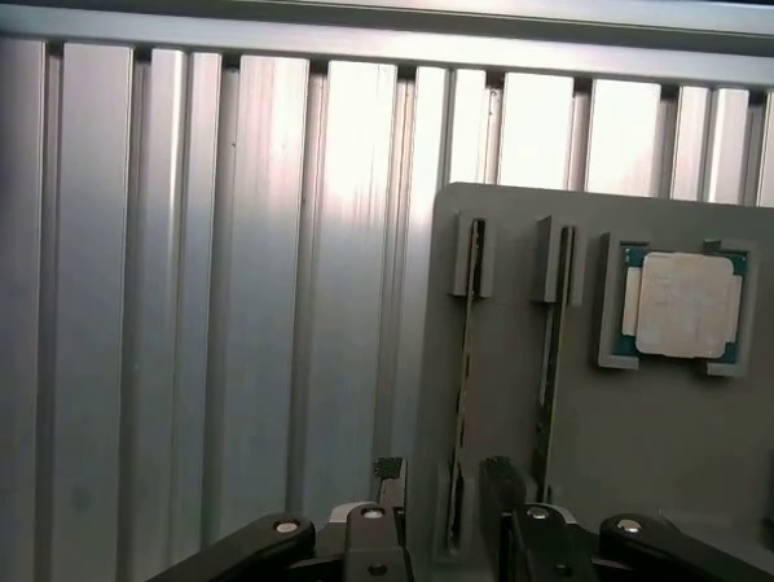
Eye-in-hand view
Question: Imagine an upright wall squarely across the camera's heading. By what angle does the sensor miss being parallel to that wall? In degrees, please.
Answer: 87°

